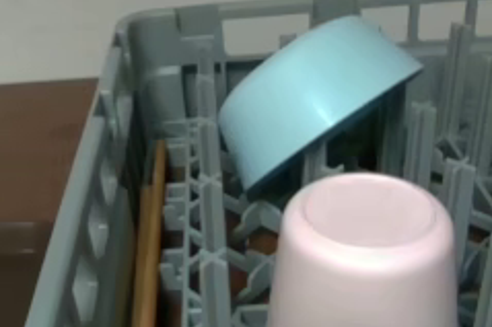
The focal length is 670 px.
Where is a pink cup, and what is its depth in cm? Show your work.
Location: (361, 301)
Opposite edges: (268, 316), (455, 316)
Apparent span = 455 - 268 = 187 px
Real span: about 6.3 cm
Depth = focal length * real span / apparent span = 670 * 6.3 / 187 = 22.6 cm
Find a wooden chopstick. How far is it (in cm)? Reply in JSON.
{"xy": [151, 194], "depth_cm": 40.8}
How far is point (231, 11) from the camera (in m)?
0.464
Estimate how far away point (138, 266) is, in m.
0.346
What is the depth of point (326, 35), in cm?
34.0
